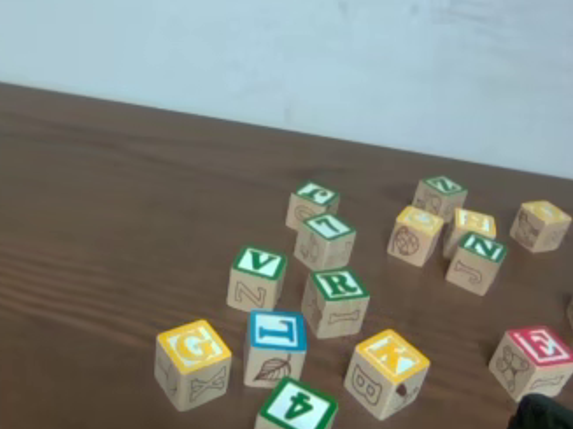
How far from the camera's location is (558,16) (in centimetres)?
55.0

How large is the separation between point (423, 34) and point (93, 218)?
35.7 centimetres

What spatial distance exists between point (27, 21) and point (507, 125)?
0.516 metres

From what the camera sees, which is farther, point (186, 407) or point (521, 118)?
point (521, 118)

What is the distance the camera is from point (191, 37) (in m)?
0.584

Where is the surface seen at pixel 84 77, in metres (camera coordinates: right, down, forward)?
(-0.224, -0.152, 0.616)

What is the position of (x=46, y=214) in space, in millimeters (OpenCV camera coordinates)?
(-186, 0, 424)

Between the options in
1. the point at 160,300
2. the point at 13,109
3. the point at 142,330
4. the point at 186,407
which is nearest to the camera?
the point at 186,407

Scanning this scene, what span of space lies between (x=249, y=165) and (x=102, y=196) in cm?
14.8

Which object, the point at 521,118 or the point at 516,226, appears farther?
the point at 521,118

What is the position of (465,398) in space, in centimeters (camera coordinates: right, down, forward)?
(10.2, 10.6, 33.6)

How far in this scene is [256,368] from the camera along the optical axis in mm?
307

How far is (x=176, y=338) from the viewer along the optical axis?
0.966 ft

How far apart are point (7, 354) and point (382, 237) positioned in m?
0.294

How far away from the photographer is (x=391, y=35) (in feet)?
1.865

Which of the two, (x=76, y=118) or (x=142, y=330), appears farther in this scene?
(x=76, y=118)

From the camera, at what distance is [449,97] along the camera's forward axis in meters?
0.593

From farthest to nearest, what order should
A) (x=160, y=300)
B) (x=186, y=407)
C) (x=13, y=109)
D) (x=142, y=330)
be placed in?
(x=13, y=109) → (x=160, y=300) → (x=142, y=330) → (x=186, y=407)

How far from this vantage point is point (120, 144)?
21.34 inches

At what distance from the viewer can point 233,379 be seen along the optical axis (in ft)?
1.040

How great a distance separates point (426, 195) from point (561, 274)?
0.391ft

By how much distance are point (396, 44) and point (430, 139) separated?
0.107m

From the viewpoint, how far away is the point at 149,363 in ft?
1.034
